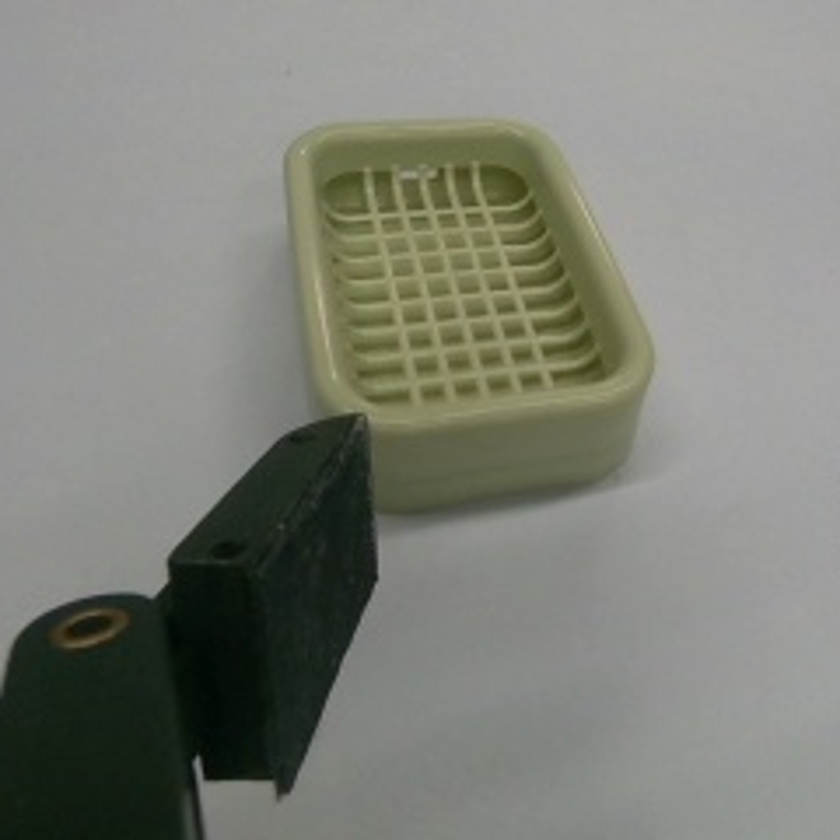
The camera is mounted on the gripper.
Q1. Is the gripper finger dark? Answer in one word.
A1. Yes

Q2. Can you tell how far the soap dish seen at (470,299) is from the camera? (in cm) Roughly is fine.
A2. Roughly 22cm from the viewpoint.

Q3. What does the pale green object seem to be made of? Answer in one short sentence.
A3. It seems to be made of plastic.

Q4. Would you mind estimating how wide the soap dish seen at (470,299) is? (in cm) Roughly is fine.
A4. Looks like 8cm.

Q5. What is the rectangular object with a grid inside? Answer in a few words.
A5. A soap dish

